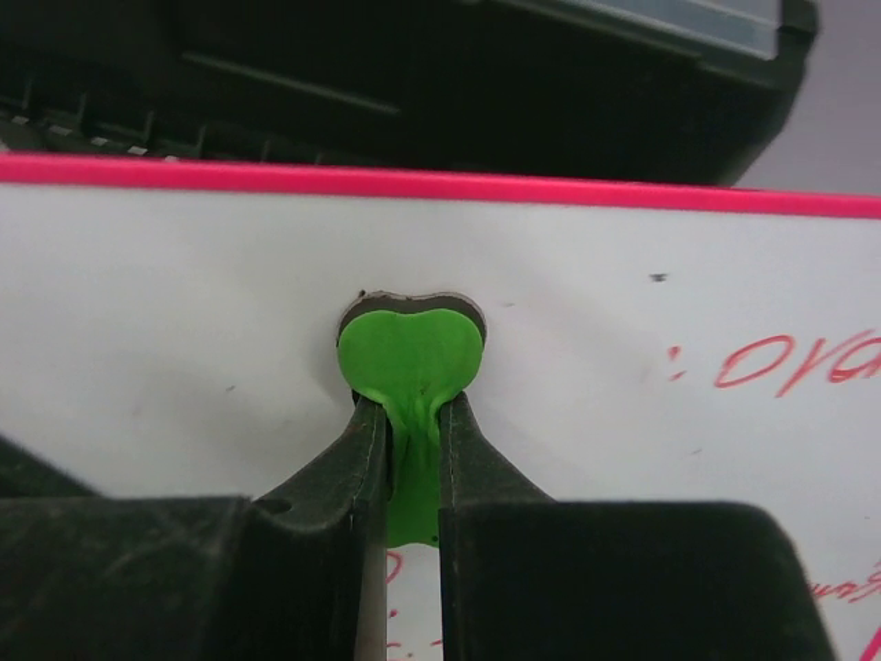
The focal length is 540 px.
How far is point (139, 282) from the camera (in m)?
0.134
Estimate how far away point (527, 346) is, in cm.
14.7
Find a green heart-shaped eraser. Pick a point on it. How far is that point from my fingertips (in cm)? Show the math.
Where the fingertips would meet: at (422, 405), depth ≈ 14.9 cm
Green heart-shaped eraser: at (412, 365), depth ≈ 12.5 cm
Forward = object depth - fingertip depth = 12.5 - 14.9 = -2.4 cm
Right of the fingertips ≈ -0.1 cm
Down from the fingertips ≈ -1.2 cm
Straight-line distance = √(forward² + right² + down²) = √((-2.4)² + (-0.1)² + (-1.2)²) = 2.7 cm
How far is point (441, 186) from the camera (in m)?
0.129
